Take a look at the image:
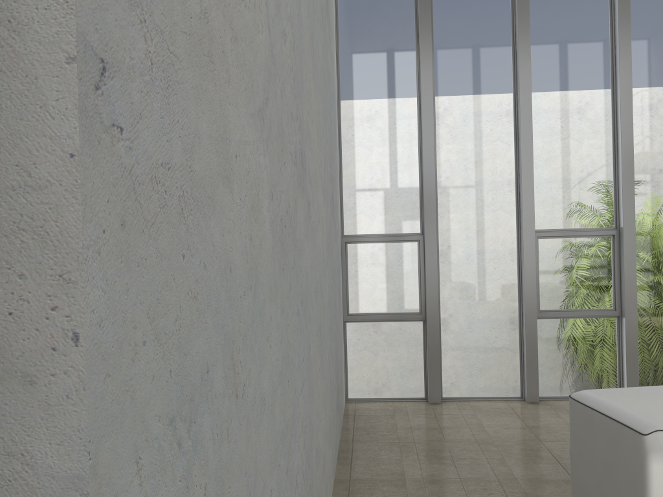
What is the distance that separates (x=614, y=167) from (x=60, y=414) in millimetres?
5789

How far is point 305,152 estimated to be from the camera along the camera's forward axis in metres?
2.49

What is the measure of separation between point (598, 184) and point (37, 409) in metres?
5.72

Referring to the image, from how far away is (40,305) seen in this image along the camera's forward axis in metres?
0.53

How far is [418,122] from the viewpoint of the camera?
5.55 metres

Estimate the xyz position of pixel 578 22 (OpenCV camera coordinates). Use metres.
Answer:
(2.34, -2.15, 5.45)

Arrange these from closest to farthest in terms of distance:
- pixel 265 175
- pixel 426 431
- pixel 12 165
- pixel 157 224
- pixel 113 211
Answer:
pixel 12 165 < pixel 113 211 < pixel 157 224 < pixel 265 175 < pixel 426 431

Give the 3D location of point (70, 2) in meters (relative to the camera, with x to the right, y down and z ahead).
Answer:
(-0.24, -0.22, 0.52)

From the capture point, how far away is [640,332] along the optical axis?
17.8 ft

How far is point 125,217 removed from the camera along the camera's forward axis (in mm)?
622

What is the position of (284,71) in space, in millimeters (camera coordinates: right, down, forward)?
(-156, -587, 1903)

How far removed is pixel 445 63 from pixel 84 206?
546 cm

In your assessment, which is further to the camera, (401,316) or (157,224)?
(401,316)

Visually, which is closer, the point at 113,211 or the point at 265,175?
the point at 113,211

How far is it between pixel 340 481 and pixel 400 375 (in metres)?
1.98

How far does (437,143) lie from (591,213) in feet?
5.25

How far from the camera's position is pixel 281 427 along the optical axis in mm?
1652

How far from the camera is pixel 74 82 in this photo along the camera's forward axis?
1.72 feet

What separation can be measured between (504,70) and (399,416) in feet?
11.1

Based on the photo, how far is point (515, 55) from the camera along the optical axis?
17.9 feet

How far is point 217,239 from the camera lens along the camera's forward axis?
100cm

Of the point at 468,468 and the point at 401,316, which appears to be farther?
the point at 401,316

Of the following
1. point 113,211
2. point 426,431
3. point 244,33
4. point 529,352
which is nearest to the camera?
point 113,211
